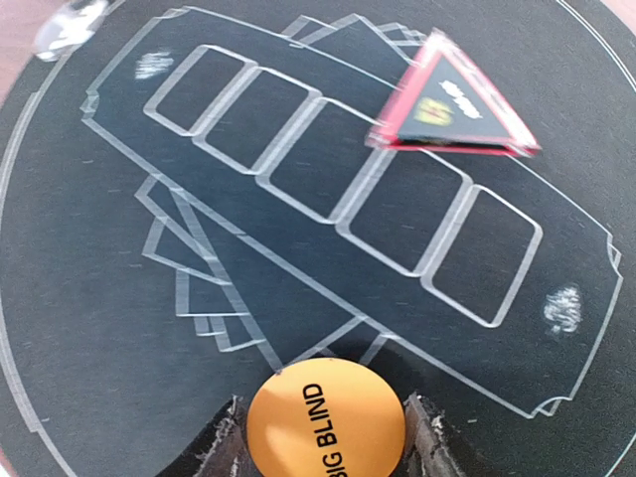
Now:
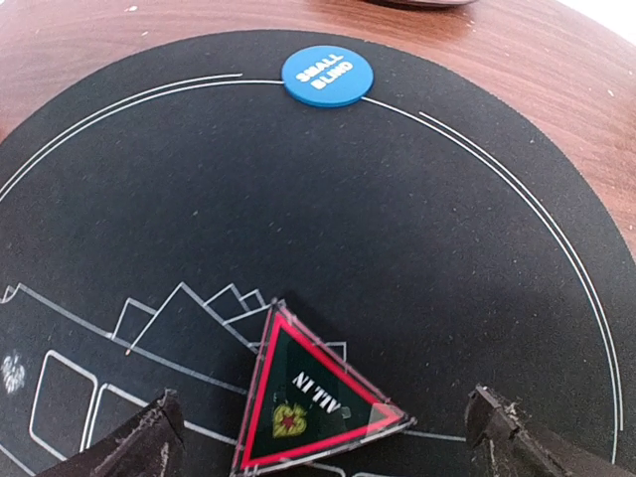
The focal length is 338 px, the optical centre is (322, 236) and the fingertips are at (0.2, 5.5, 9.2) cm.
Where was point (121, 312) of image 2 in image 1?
[293, 22]
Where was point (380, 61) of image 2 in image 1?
out of view
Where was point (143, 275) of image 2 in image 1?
[321, 5]
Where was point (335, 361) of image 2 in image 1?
[481, 85]
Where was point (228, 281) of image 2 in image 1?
[396, 21]
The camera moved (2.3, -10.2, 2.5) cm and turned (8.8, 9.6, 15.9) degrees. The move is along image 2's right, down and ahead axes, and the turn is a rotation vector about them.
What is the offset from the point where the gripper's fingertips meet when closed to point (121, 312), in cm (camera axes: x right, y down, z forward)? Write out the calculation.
In image 1: (293, 22)
Lens distortion: too large to triangulate
Estimated depth ≈ 12.2 cm
Right of the camera ≈ -8.4 cm
Down from the camera ≈ 3.2 cm
Offset = (right, down, depth) - fingertips = (-8.4, 3.2, 12.2) - (0.2, 5.5, 9.2) = (-8.6, -2.3, 3.0) cm
If I closed now, would that point be between the fingertips? no
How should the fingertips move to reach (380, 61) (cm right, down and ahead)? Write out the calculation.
In image 1: out of view, so can't triangulate
Estimated depth ≈ 17.8 cm
Right of the camera ≈ 3.4 cm
Down from the camera ≈ -10.3 cm
Offset = (right, down, depth) - fingertips = (3.4, -10.3, 17.8) - (0.2, 5.5, 9.2) = (3.2, -15.8, 8.6) cm
If I closed now, would that point be between the fingertips? no
